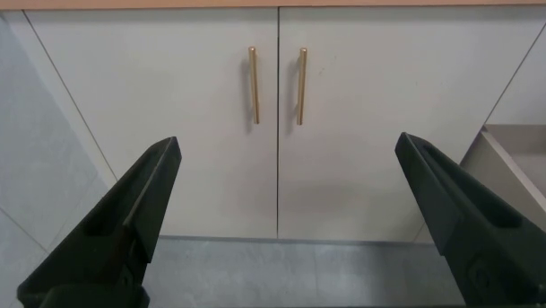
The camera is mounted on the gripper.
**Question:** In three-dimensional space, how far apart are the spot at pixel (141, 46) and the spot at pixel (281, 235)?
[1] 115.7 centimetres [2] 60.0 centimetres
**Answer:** [2]

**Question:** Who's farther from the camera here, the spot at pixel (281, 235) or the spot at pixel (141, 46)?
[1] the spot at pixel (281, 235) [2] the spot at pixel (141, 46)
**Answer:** [1]

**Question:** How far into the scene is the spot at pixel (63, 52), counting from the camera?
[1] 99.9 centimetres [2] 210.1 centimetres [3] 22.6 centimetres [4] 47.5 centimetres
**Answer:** [4]

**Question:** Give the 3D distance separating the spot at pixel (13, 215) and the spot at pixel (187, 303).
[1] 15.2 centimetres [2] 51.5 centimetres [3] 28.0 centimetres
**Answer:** [2]

